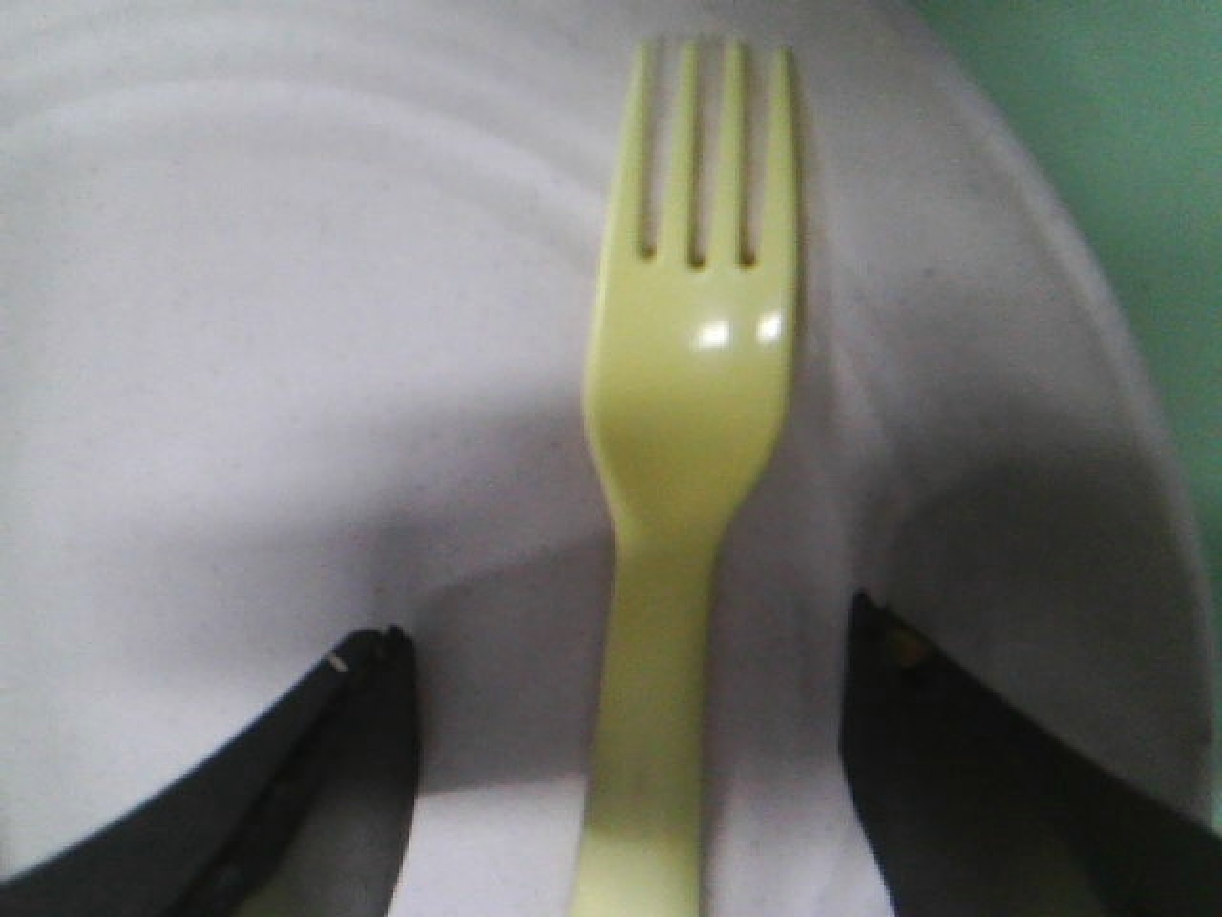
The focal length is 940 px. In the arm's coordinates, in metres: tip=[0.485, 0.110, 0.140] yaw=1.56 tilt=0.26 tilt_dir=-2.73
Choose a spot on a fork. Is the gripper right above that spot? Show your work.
Fork: at (690, 367)
Where the gripper would land: (633, 675)
Offset right in the picture ≈ 0.008 m
Offset up in the picture ≈ 0.040 m
Picture right, in the arm's axes = (cos(yaw), sin(yaw)) = (cos(1.56), sin(1.56)) = (0.011, 1.000)
Picture up, in the arm's axes = (-sin(yaw), cos(yaw)) = (-1.000, 0.011)
Move = offset right · picture right + offset up · picture up = 0.008 · (0.011, 1.000) + 0.040 · (-1.000, 0.011) = (-0.040, 0.008) m
Goal = tip + move = (0.485, 0.110) + (-0.040, 0.008) = (0.445, 0.118) m
Distance to move = √((-0.040)² + 0.008²) = 0.041 m
Lined up (within 0.02 m)? 0.041 ≥ 0.02, so no
